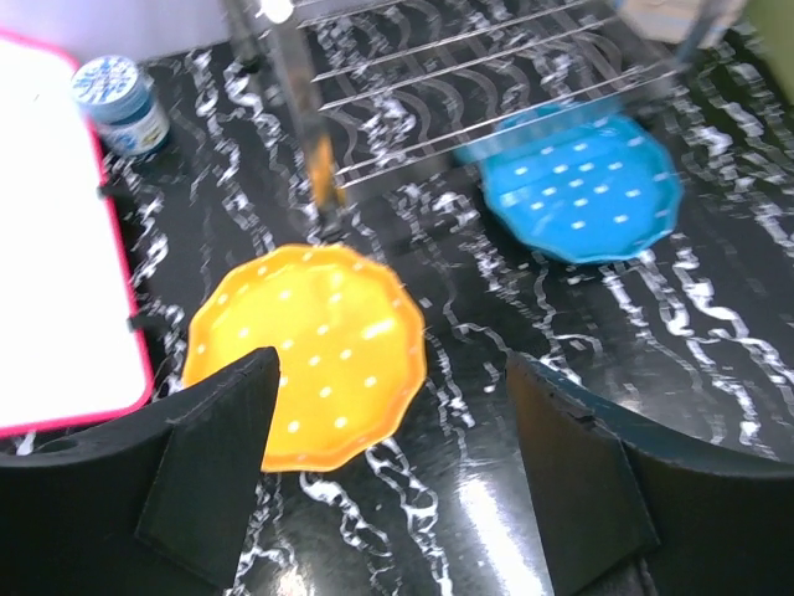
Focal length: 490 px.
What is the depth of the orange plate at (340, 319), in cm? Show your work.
True span ≈ 19.5 cm
Opposite edges: (234, 270), (388, 436)
Span in the image = sqrt((388 - 234)^2 + (436 - 270)^2) = 226 px
Distance from the camera = focal length * true span / span in the image = 490 * 19.5 / 226 = 42.3 cm
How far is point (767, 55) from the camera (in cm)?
59.4
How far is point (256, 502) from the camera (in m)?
0.37
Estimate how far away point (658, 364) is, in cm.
42.4
